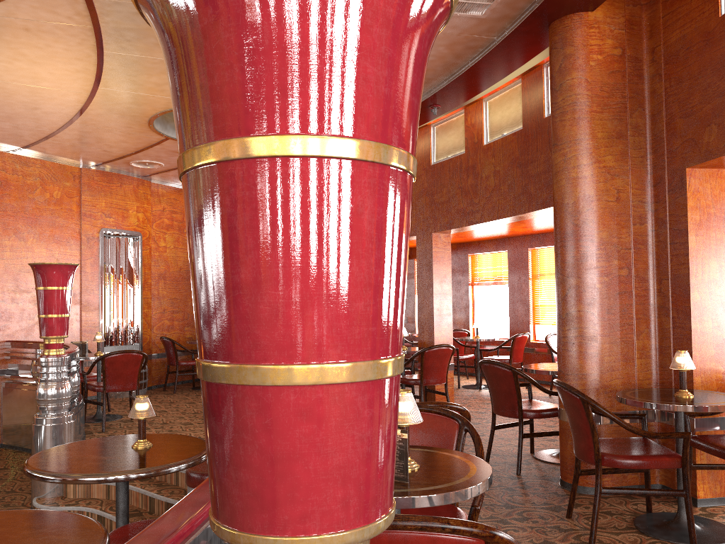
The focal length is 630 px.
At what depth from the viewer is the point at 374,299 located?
664 mm

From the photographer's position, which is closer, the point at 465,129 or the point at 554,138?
the point at 554,138

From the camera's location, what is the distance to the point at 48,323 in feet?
16.9

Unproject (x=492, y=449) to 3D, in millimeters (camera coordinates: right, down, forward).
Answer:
(1101, 1429, 5320)

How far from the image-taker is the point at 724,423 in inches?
150

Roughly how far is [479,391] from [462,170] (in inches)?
135

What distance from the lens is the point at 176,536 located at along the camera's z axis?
3.50 ft

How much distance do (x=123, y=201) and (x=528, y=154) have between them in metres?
5.95

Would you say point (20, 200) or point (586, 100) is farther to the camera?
point (20, 200)

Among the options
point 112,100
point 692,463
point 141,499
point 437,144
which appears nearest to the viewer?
point 692,463

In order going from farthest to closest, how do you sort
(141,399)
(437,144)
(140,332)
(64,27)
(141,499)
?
1. (140,332)
2. (437,144)
3. (141,499)
4. (64,27)
5. (141,399)

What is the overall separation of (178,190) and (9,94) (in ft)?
14.5

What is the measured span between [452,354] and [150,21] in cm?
617

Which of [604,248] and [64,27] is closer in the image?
[604,248]

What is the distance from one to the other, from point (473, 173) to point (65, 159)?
5.36 metres

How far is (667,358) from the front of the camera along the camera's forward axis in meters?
4.03

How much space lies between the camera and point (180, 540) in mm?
1079

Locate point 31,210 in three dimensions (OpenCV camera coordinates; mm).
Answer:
(-4170, -881, 7909)

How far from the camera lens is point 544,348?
937cm

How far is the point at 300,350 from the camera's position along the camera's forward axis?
2.07 ft

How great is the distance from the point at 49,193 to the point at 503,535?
324 inches

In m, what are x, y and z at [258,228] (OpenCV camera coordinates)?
(-0.10, -0.05, 0.63)

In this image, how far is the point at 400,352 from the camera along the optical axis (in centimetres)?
72
